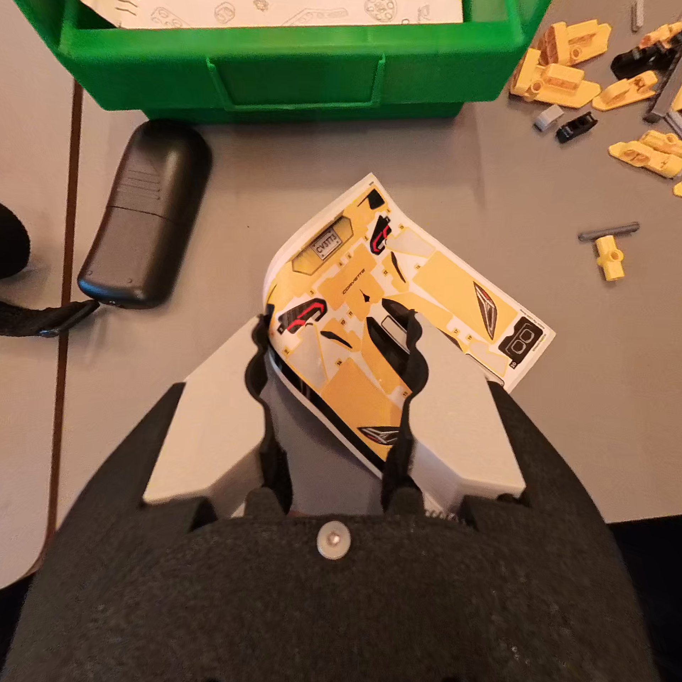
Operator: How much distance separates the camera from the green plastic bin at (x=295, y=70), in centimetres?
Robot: Close to 13 cm.
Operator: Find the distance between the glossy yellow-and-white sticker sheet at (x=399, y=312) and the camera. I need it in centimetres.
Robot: 15 cm from the camera.
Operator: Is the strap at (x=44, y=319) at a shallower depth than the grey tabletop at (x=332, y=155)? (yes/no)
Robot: yes
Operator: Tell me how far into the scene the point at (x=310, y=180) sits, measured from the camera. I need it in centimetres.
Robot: That's 17 cm.
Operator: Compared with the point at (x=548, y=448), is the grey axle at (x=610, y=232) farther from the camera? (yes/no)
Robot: yes
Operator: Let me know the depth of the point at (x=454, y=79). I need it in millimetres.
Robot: About 137 mm.
